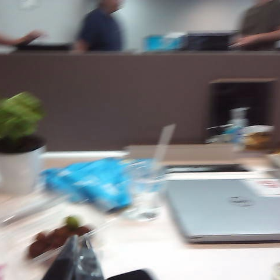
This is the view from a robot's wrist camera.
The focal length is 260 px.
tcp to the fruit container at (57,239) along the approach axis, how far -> 0.261 m.
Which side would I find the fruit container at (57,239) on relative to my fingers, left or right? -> Left.
